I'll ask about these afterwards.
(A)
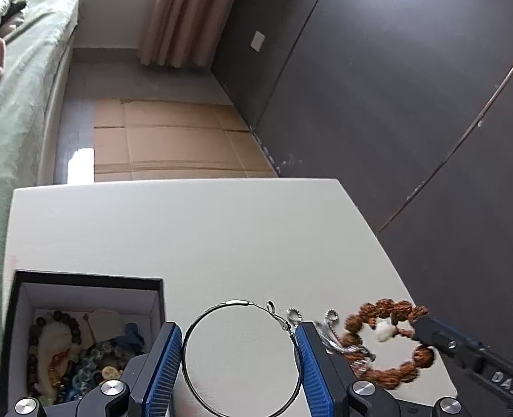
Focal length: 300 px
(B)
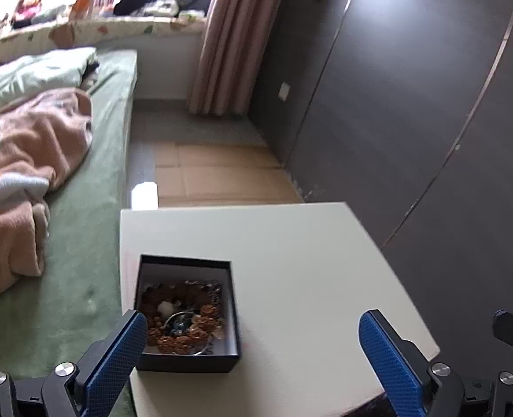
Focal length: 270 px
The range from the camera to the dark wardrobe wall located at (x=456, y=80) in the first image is 0.571 meters.
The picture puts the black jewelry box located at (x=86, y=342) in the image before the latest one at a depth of 0.181 meters.
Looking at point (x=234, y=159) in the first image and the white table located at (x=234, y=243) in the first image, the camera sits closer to the white table located at (x=234, y=243) in the first image.
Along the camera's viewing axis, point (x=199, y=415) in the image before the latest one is 0.184 meters out.
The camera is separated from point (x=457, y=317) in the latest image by 0.578 meters.
